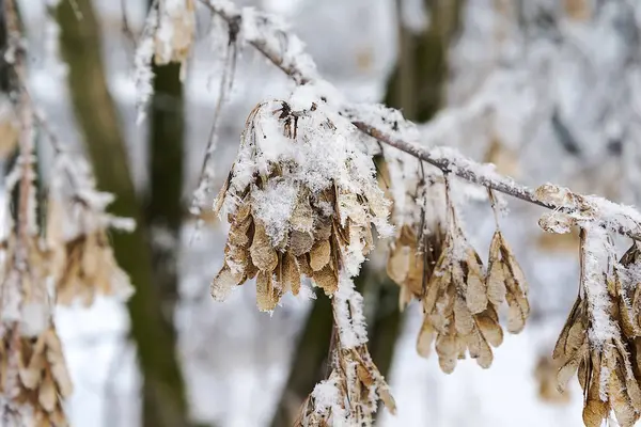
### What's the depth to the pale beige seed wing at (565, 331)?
15.9 inches.

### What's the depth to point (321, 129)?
15.1 inches.

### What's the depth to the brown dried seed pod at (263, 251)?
14.7 inches.

